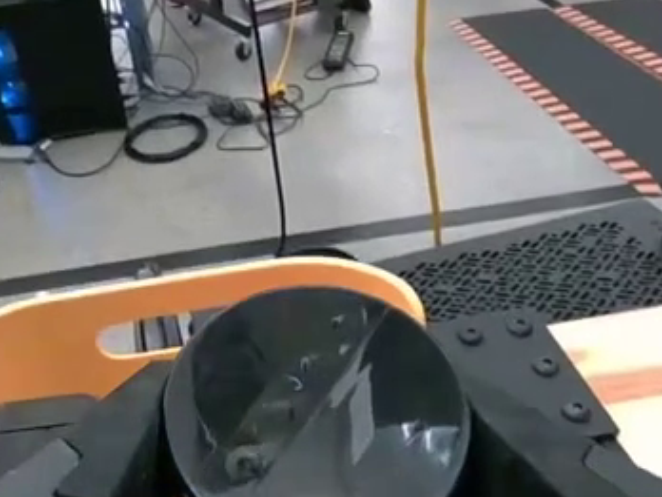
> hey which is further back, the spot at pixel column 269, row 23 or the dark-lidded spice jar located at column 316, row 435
the spot at pixel column 269, row 23
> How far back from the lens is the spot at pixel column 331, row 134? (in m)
about 2.17 m
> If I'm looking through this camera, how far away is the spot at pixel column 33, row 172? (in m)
about 2.00 m
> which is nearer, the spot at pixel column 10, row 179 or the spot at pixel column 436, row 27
the spot at pixel column 10, row 179
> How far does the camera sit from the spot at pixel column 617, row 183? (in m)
about 1.92 m
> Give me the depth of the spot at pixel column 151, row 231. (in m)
about 1.73 m
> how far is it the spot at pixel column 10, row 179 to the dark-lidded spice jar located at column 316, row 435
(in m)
about 2.18 m
